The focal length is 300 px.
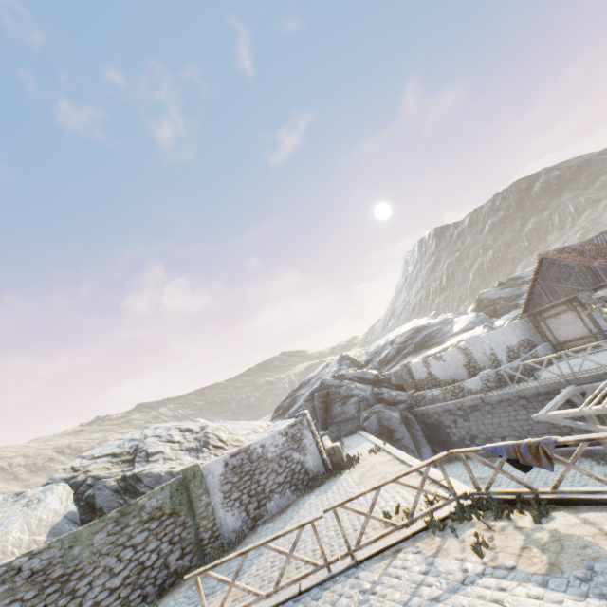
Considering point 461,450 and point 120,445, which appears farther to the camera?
point 120,445

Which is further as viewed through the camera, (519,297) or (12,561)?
(519,297)

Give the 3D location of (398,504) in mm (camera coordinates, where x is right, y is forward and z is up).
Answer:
(2819, 8977, -5933)

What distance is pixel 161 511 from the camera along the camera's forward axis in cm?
1087

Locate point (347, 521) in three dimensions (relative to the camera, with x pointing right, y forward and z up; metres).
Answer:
(1.35, 9.30, -6.67)

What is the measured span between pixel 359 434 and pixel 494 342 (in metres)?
10.7

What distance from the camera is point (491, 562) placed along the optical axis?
5.38 metres

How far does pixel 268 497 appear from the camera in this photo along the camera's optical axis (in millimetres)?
13000

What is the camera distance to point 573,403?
13883mm

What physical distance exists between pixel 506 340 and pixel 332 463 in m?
13.5

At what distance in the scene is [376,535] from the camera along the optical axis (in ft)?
24.0

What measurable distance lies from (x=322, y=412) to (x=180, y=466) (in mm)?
13154

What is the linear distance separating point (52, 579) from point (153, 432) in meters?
14.5

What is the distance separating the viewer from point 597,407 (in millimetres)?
10383

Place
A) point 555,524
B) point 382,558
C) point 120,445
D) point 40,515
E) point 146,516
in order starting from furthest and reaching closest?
point 120,445, point 40,515, point 146,516, point 382,558, point 555,524

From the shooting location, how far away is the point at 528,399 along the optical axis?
15.5 metres

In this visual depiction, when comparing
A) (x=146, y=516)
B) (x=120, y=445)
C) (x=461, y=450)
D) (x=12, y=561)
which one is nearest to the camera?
(x=461, y=450)

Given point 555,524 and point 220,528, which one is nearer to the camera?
point 555,524

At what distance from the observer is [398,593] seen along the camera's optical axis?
5.62m

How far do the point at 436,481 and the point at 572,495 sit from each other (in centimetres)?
375

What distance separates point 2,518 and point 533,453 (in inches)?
683

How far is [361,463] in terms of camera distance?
14.6 m

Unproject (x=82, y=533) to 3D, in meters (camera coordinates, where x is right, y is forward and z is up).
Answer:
(-6.97, 9.59, -7.27)
